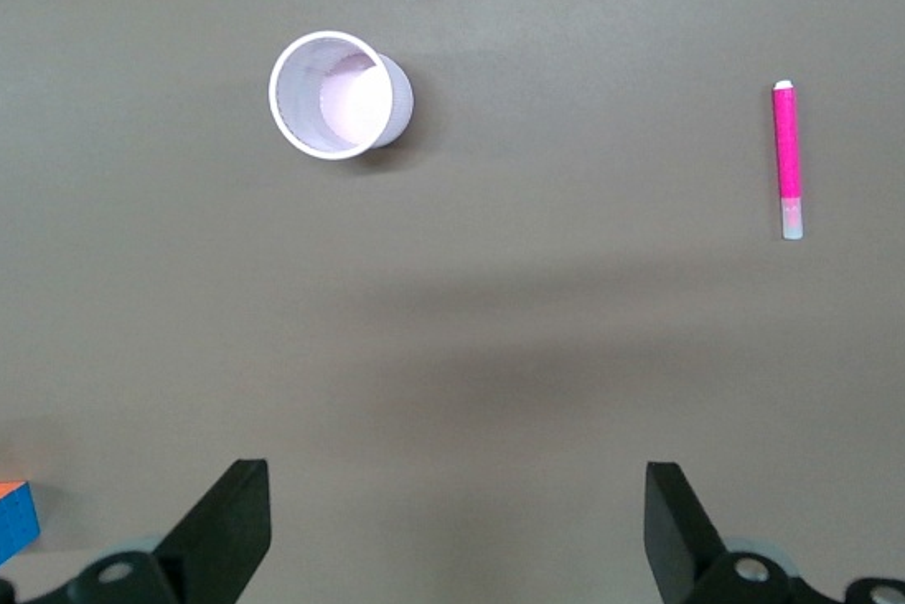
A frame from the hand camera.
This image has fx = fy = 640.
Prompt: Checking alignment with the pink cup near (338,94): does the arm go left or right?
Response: left

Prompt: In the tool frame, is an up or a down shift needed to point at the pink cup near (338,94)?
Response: up

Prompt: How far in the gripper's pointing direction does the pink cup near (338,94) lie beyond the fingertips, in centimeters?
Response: 39.6 centimeters

